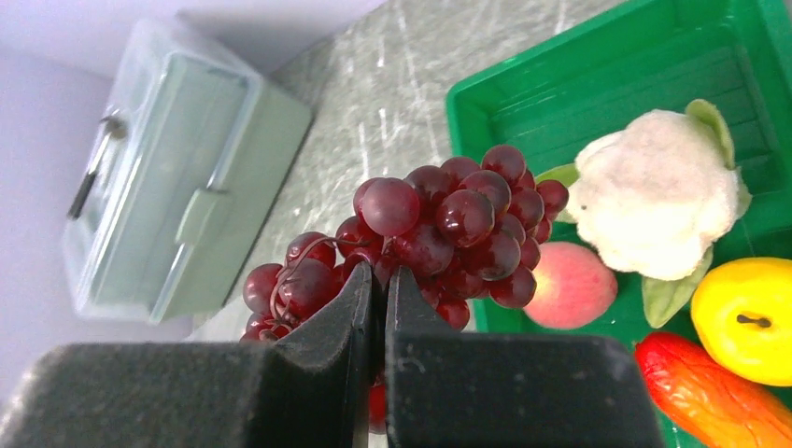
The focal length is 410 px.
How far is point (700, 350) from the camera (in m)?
0.272
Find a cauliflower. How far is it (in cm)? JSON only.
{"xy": [653, 205], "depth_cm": 26.0}
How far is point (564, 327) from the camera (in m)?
0.319
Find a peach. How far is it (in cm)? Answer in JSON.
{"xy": [575, 280], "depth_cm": 30.4}
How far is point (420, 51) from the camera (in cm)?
51.3
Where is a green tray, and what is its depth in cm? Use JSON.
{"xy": [661, 53], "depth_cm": 34.2}
